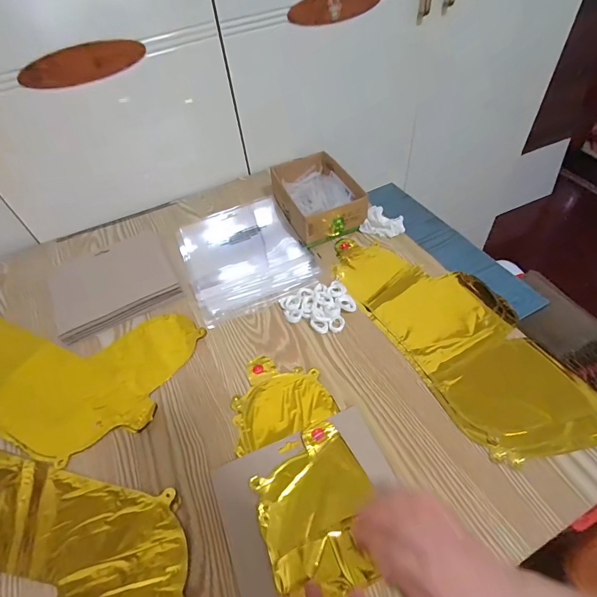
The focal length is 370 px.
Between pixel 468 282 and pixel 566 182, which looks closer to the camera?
pixel 468 282

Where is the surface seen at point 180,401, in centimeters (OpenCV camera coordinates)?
(-15.9, 13.9, 49.7)

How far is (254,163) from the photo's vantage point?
1.106 metres

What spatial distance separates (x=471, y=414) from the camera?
45.8cm

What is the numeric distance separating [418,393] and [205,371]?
0.959 feet

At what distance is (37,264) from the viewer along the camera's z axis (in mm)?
702

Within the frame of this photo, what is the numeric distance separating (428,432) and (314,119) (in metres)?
0.914

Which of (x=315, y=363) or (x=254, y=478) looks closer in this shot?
(x=254, y=478)

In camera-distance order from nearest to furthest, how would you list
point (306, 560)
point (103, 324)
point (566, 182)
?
1. point (306, 560)
2. point (103, 324)
3. point (566, 182)

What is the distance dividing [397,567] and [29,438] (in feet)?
1.517

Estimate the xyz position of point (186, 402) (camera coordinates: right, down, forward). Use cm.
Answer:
(-15.0, 14.0, 49.5)

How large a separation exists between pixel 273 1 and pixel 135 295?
0.801 meters

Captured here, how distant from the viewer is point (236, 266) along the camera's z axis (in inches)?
26.14

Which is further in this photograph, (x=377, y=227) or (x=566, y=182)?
(x=566, y=182)

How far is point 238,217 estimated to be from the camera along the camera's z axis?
2.439 feet

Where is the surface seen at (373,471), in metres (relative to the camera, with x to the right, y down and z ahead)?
(0.084, 0.194, 0.412)

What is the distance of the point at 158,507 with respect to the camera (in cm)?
40.9

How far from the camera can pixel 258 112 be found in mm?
1031

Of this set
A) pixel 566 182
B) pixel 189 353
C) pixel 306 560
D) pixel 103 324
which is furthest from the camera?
pixel 566 182

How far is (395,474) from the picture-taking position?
416mm

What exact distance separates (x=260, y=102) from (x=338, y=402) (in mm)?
877

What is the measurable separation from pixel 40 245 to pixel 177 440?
0.542 m

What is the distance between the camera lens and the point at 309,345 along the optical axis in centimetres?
53.9
